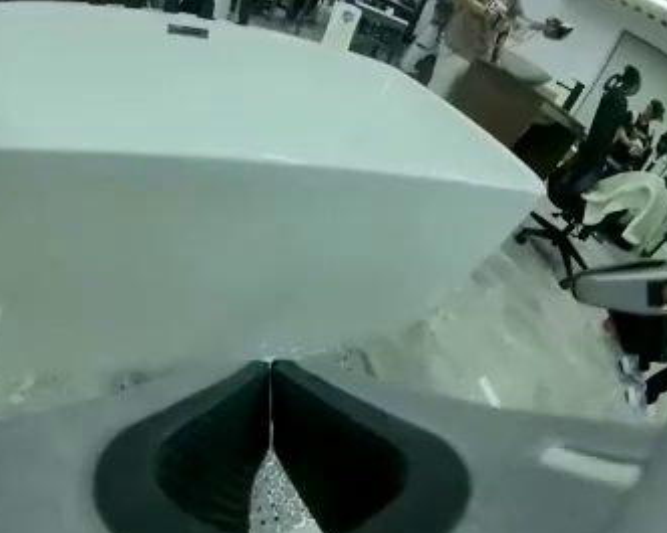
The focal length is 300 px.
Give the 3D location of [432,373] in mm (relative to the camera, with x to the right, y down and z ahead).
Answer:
(280, 299, 849)

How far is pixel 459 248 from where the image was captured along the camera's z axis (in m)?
0.633

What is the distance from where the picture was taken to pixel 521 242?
1773 mm

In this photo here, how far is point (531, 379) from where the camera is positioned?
3.308 ft

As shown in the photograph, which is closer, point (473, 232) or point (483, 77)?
point (473, 232)

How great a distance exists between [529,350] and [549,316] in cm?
36.4

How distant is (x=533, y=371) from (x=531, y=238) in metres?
1.192

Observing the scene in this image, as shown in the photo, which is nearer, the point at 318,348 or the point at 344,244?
the point at 344,244

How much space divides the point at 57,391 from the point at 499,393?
3.765 feet

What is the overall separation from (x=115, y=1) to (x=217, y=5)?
3.299ft

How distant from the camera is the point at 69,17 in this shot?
15.88 inches

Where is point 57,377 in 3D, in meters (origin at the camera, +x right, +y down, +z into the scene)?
(-0.536, 0.250, 0.450)

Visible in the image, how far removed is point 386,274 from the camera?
23.02 inches

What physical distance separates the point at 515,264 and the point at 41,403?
190.7 cm

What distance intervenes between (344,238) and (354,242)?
0.023 meters

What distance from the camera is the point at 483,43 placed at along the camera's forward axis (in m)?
1.444

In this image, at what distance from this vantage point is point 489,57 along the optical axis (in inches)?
56.36

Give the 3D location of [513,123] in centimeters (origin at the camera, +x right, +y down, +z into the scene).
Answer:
(91.8, -66.6, 133.6)

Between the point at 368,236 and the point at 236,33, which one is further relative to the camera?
the point at 236,33

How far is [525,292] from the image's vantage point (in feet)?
4.582

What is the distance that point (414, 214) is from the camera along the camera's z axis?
1.524ft
